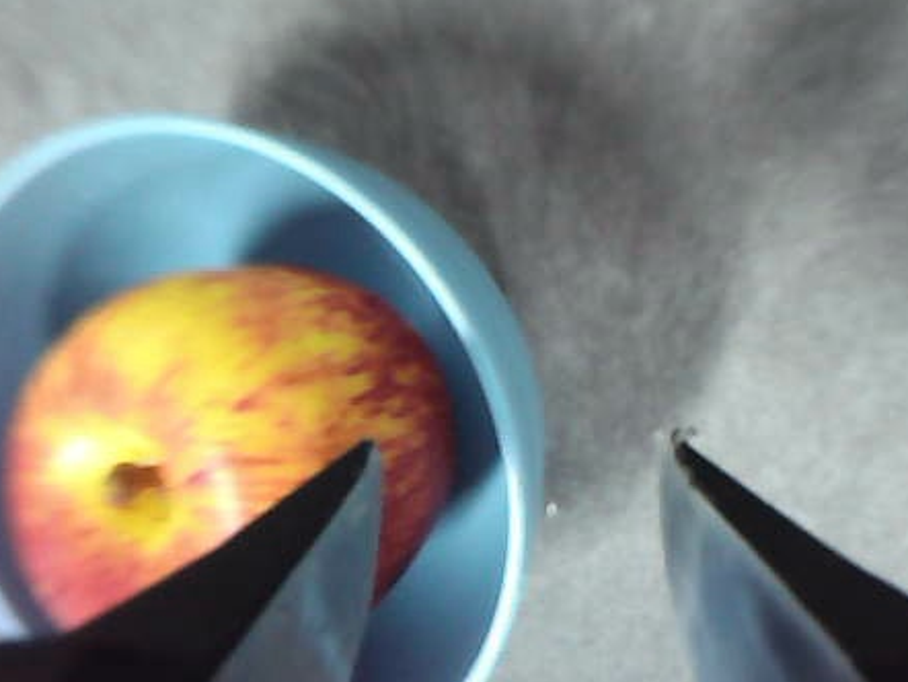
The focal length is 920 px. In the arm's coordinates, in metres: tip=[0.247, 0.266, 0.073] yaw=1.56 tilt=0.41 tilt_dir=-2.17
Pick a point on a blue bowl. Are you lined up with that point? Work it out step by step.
Blue bowl: at (494, 335)
Going straight down, the gripper lands at: (540, 450)
Error right in the image ≈ -0.011 m
Error up in the image ≈ 0.014 m
Image right, in the arm's axes = (cos(yaw), sin(yaw)) = (cos(1.56), sin(1.56)) = (0.011, 1.000)
Image up, in the arm's axes = (-sin(yaw), cos(yaw)) = (-1.000, 0.011)
Move = error right * image right + error up * image up = -0.011 * (0.011, 1.000) + 0.014 * (-1.000, 0.011) = (-0.014, -0.011) m
Target = tip + move = (0.247, 0.266) + (-0.014, -0.011) = (0.233, 0.255) m
Length of the move = sqrt((-0.014)^2 + (-0.011)^2) = 0.018 m
Lined up (within 0.02 m)? 0.018 < 0.02, so yes
